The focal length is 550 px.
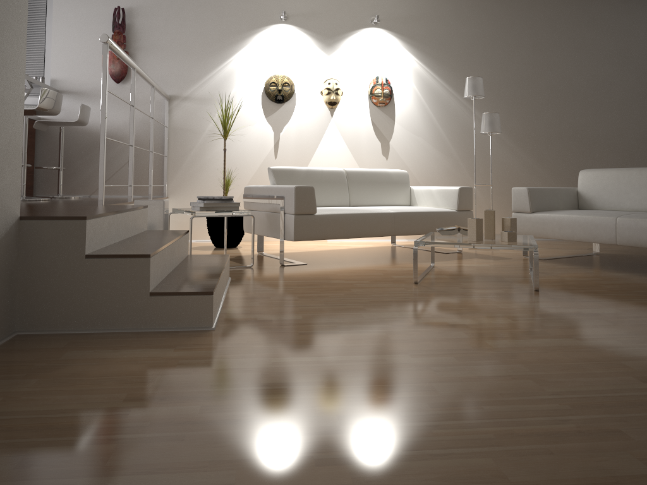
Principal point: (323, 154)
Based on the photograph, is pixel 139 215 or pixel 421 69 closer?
pixel 139 215

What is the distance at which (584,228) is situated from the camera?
397 cm

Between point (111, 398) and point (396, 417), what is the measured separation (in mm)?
766

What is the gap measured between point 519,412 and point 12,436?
1.23m

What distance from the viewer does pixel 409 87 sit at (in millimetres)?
5987

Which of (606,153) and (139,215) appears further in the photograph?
(606,153)

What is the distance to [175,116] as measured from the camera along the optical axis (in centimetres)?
569

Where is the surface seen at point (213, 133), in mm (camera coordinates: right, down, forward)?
(-1134, -212, 5725)

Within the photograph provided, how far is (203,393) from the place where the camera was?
1.54 metres

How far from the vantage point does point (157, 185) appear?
16.9 ft

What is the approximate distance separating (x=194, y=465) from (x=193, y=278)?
1442mm

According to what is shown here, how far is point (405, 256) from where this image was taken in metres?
4.56

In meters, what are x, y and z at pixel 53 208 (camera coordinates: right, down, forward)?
(-1.39, 0.28, 2.84)

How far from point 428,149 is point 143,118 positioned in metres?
3.01

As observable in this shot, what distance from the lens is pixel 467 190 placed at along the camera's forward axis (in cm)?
476

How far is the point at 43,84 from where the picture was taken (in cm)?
518

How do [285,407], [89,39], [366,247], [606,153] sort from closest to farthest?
[285,407]
[366,247]
[89,39]
[606,153]

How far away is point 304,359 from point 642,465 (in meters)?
1.01

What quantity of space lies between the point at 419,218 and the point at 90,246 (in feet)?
9.22

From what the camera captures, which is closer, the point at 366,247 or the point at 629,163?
the point at 366,247

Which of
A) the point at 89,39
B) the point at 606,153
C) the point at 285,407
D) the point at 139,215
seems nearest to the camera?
the point at 285,407

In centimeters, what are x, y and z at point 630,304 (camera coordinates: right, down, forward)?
(153, 75, 276)

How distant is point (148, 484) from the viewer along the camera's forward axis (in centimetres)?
107
